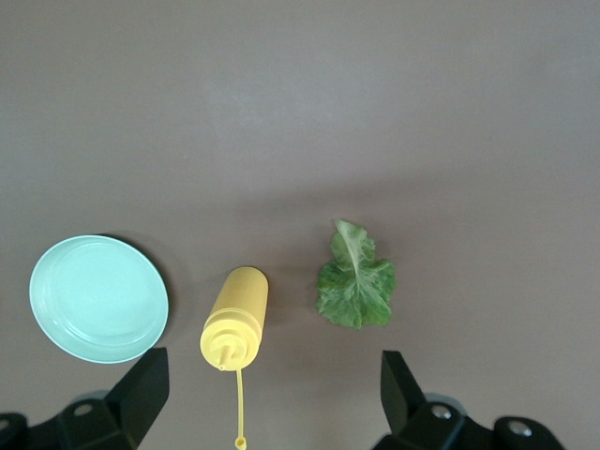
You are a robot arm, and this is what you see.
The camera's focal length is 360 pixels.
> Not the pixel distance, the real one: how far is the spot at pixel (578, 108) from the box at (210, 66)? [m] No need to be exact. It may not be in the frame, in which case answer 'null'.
null
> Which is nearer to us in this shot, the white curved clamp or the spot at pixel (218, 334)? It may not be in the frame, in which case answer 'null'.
null
> What's the range from the camera to the lettuce? [m] No need to be exact. It may not be in the frame, in which case answer 'null'.
0.52 m
> If I drew a straight line from the spot at pixel (270, 150) to the spot at pixel (388, 68), how long would it be? [m] No need to be exact.
0.19 m
